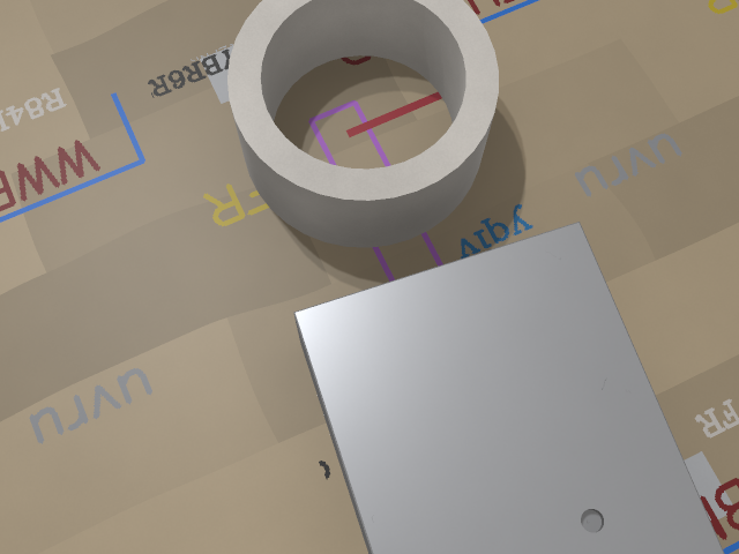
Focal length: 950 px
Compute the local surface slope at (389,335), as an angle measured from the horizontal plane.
~0 degrees
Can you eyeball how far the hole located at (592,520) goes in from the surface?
~0.3 centimetres
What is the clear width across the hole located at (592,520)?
~0.7 centimetres
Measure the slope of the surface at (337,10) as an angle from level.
~90 degrees
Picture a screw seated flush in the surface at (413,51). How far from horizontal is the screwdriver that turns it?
~0 degrees
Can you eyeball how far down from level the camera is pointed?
~71 degrees
